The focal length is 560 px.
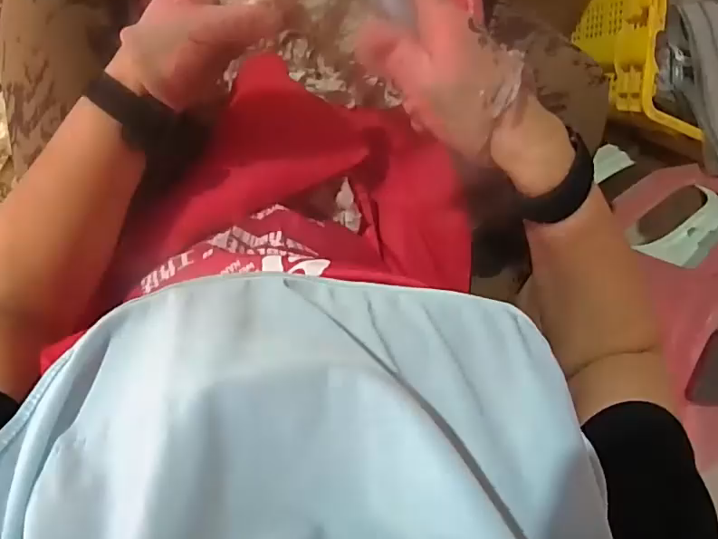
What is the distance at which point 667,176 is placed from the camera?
74.2cm

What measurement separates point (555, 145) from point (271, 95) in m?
0.258

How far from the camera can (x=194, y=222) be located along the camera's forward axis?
39.6 centimetres

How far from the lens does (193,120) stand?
0.424m

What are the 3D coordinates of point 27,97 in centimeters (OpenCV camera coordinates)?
(-23.3, -12.1, 33.1)

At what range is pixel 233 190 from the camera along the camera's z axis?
40.3cm

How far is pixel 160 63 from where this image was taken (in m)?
0.309

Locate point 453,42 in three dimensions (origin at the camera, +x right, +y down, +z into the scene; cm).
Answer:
(6.1, -12.6, 30.2)

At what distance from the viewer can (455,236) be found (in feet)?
1.661

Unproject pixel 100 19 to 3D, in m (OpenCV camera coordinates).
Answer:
(-0.179, -0.179, 0.338)

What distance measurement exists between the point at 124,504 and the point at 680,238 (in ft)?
2.283

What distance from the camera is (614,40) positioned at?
0.726 meters

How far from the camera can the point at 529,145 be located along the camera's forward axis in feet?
1.033

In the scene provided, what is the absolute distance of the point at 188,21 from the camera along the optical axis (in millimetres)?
301
